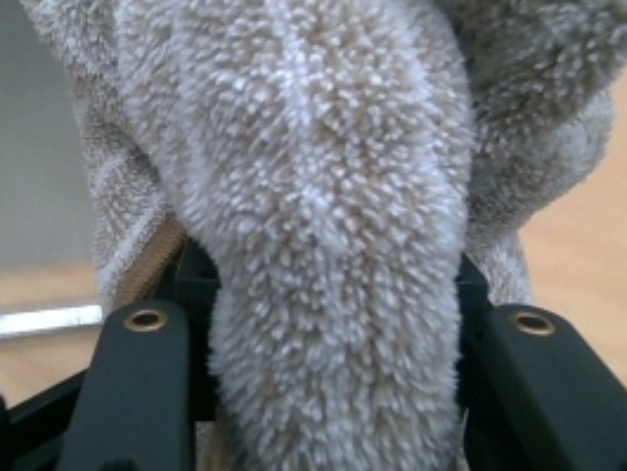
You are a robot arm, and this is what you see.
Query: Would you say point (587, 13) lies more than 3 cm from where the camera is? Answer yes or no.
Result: yes
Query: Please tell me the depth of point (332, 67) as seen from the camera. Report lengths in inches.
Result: approximately 2.6 in
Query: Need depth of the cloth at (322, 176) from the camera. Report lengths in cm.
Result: approximately 6.6 cm
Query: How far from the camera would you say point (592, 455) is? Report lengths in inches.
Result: approximately 2.1 in
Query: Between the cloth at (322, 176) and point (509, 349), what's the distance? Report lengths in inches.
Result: approximately 1.3 in
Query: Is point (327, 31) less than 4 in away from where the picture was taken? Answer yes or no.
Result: yes
